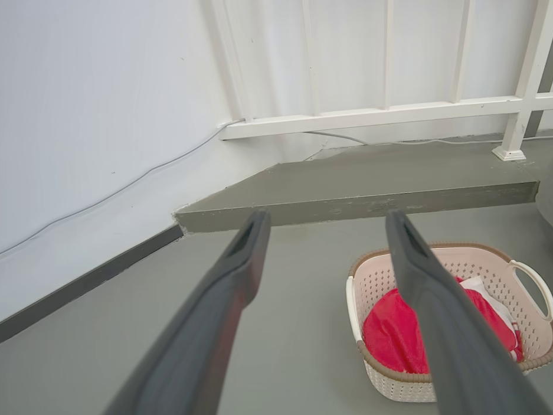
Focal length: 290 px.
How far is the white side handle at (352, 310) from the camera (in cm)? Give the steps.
True size ≈ 9.9 cm
Edges: (348, 277), (357, 341)
Apparent size = √((357 - 348)² + (341 - 277)²) = 65 px
Distance from the camera = focal length × true size / apparent size = 290 × 9.9 / 65 = 44.2 cm
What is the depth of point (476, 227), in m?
0.744
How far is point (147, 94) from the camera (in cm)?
64.0
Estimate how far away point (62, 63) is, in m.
0.521
